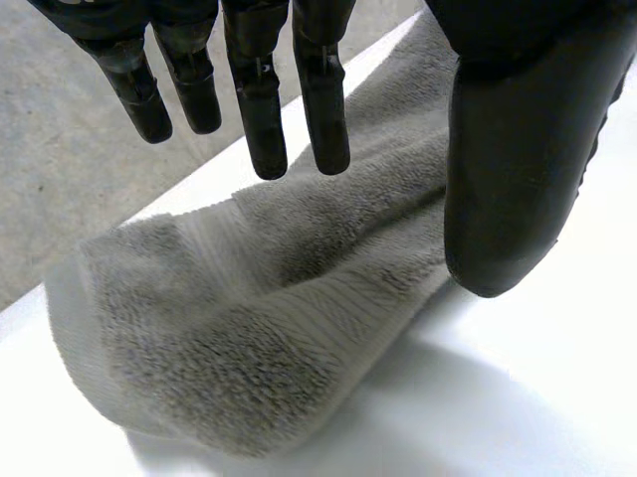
in the picture how much farther away the point at x=345, y=41 is than the point at x=439, y=433

About 57.8 cm.

